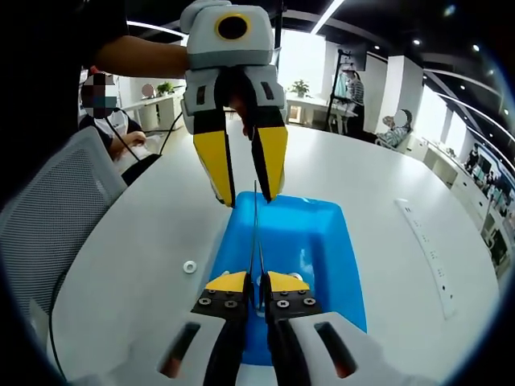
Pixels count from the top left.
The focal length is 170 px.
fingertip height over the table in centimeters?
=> 4.4 cm.
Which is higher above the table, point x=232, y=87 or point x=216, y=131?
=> Point x=232, y=87.
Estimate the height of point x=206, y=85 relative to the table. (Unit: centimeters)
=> 16.8 cm.
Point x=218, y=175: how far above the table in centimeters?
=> 11.8 cm.
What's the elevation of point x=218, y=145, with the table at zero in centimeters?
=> 13.2 cm.
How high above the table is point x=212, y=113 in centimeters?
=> 14.8 cm.
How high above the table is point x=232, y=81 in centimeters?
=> 17.1 cm.
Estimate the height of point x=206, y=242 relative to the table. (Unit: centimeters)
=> 0.0 cm.
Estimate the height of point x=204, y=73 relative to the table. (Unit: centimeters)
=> 18.0 cm.
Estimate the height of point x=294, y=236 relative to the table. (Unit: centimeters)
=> 0.0 cm.
